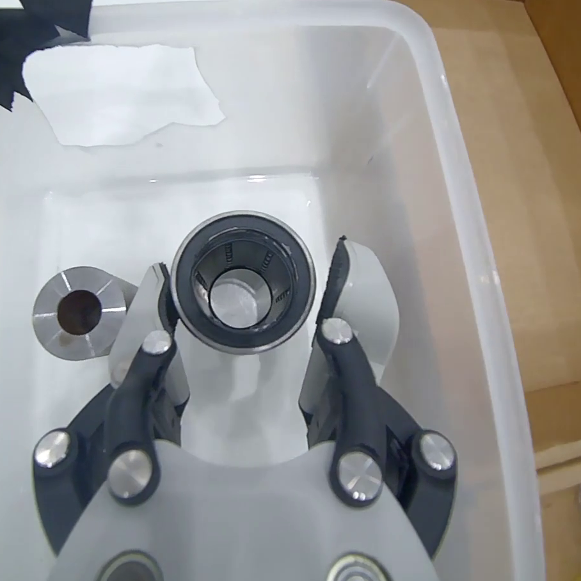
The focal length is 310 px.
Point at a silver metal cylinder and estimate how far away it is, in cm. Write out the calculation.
Pixel: (80, 313)
Endpoints: (58, 356), (99, 269)
Apparent span = √((99 − 58)² + (356 − 269)²) = 96 px
Physical span ≈ 3.8 cm
Distance from the camera = focal length × physical span ÷ apparent span = 310 × 3.8 ÷ 96 = 12.3 cm
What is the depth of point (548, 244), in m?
0.19
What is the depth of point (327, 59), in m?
0.12
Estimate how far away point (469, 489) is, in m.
0.09
